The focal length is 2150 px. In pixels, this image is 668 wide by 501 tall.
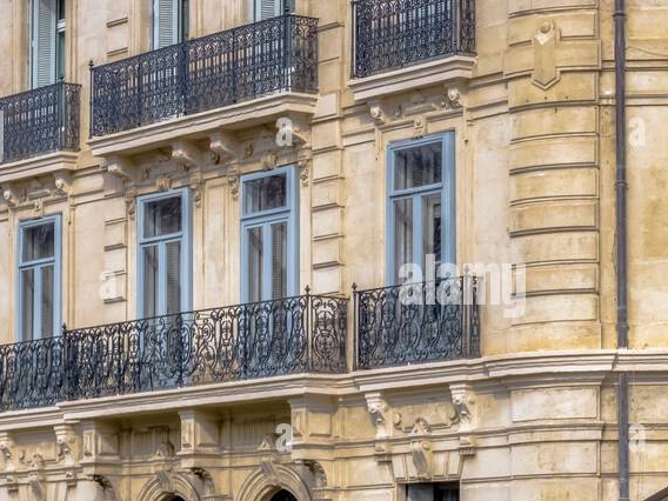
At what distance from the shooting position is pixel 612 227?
2585 cm

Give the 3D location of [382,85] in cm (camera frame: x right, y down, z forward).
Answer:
(64, -215, 2810)

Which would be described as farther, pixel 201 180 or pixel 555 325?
pixel 201 180

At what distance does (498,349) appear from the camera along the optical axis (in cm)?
2645

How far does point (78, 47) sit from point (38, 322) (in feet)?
14.8

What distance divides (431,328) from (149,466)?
21.2 feet

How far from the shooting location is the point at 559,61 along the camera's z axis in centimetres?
2610

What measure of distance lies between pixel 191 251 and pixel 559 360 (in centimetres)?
817

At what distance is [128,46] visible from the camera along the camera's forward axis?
33.3 meters

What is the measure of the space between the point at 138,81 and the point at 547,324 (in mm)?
9319

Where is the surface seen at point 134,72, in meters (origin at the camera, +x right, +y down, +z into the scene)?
(-2.98, -2.67, 32.63)

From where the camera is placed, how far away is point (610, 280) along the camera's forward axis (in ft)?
84.5

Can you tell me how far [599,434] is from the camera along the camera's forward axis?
25.3m

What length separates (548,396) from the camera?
25560 mm

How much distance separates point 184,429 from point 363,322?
3729 mm

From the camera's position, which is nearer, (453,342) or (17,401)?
(453,342)

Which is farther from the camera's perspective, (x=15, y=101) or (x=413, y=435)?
(x=15, y=101)

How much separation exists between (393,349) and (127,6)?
842 cm

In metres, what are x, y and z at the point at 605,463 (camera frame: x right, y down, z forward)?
(3.20, 2.52, 25.22)

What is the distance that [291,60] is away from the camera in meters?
29.6

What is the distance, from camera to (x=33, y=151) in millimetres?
35264
